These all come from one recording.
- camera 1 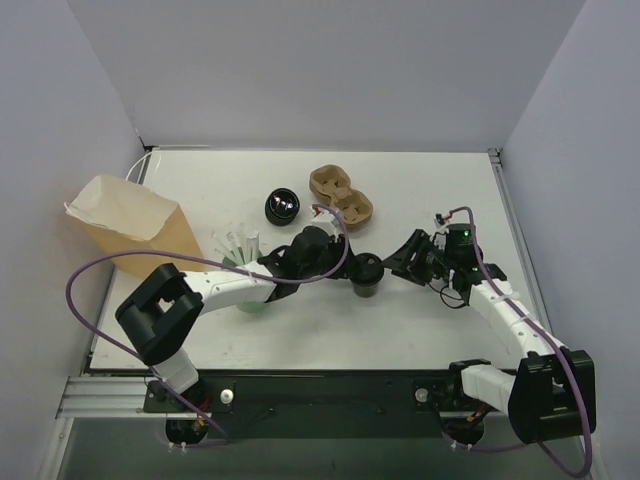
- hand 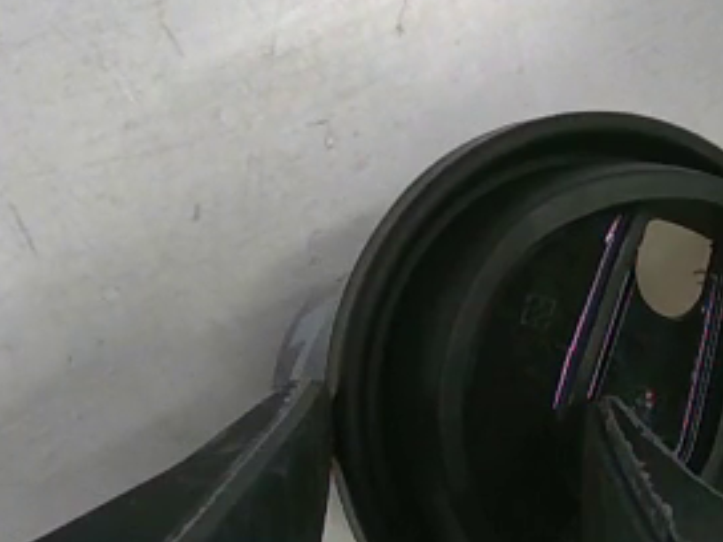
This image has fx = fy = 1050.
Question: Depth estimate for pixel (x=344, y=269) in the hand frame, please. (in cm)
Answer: Around 25.0 cm

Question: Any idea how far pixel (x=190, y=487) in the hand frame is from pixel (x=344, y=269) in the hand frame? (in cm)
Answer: Around 14.8 cm

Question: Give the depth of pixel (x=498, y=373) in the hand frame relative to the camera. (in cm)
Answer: Around 14.1 cm

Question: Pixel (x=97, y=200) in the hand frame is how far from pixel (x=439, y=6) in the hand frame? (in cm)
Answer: Around 10.0 cm

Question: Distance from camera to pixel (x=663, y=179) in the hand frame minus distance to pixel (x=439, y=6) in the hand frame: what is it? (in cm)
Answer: Around -12.2 cm

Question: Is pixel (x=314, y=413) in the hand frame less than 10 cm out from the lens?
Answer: No

